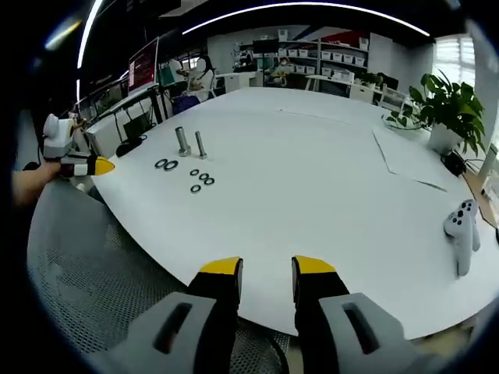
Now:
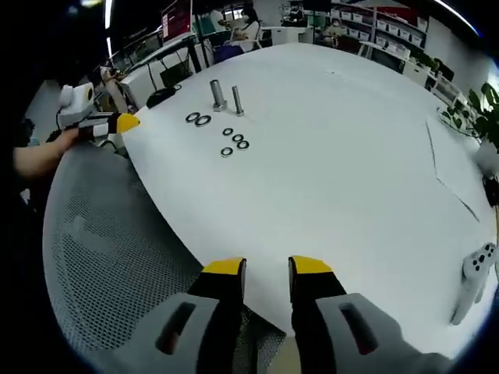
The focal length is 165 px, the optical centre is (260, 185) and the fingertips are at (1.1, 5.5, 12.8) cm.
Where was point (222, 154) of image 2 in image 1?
[191, 191]
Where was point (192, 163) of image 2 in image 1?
[165, 202]
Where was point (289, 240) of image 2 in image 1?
[272, 251]
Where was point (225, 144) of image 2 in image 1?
[193, 182]
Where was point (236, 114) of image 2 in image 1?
[200, 157]
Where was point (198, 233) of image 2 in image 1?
[179, 259]
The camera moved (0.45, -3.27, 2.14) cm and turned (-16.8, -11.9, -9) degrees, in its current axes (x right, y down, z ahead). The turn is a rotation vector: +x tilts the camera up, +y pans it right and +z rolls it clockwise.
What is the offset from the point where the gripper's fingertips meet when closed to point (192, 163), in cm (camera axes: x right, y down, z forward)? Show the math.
Same point in image 1: (165, 202)
Lens distortion: too large to triangulate
Depth by eye ≈ 24.0 cm
Right of the camera ≈ -10.7 cm
Down from the camera ≈ -3.5 cm
Offset = (right, down, depth) − fingertips = (-10.7, -3.5, 24.0) − (1.1, 5.5, 12.8) = (-11.8, -9.0, 11.2) cm
Between the fingers? no
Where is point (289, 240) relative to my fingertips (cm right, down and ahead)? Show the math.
Same point in image 1: (272, 251)
Lens distortion: small
Without the rotation = (272, 251) rotated by (16.8, 11.9, 9) degrees = (299, 204)
Disparity in y = 204 − 240 = -36 px
Pixels from centre = 204 − 185 = 19 px
Depth = (focal length × move down − pixels from centre × move ahead) ÷ disparity = (165 × (-3.27) − 19 × 2.14) ÷ (-36) = (-539.55 − 40.66) ÷ (-36) = -580.21 ÷ (-36) = 16.1 cm
Right of the camera ≈ 3.0 cm
Down from the camera ≈ 5.7 cm
Offset = (right, down, depth) − fingertips = (3.0, 5.7, 16.1) − (1.1, 5.5, 12.8) = (1.9, 0.2, 3.3) cm
Between the fingers? no
